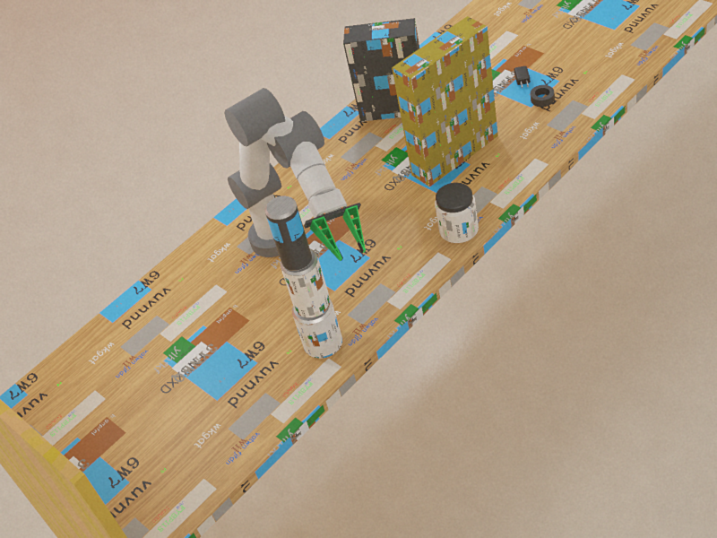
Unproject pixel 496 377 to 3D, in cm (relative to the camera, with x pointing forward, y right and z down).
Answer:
(269.2, 34.0, 26.8)

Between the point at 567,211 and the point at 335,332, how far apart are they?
4.049 feet

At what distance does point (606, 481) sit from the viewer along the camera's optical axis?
8.052 ft

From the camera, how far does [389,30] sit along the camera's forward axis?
229.0 centimetres

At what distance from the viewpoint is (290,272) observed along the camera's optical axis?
1.859 m

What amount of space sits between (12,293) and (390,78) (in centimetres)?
143.6

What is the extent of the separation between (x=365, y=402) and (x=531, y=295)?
52.2 centimetres

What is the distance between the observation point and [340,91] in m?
3.542

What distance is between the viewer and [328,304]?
194.6 centimetres

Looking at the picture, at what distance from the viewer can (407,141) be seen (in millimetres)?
2227

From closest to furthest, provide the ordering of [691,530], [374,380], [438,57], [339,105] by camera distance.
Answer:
[438,57], [691,530], [374,380], [339,105]

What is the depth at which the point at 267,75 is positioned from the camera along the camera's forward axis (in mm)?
3661

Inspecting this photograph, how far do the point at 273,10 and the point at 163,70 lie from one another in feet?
1.506

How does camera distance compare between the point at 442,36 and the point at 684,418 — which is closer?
the point at 442,36

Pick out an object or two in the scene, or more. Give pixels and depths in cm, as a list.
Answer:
- jar [456,212]: 209.1 cm
- box [446,100]: 216.5 cm

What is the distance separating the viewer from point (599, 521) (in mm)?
2394

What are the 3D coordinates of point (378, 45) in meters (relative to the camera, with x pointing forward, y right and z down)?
(2.289, 0.042, -0.468)

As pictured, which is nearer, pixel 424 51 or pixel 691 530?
pixel 424 51
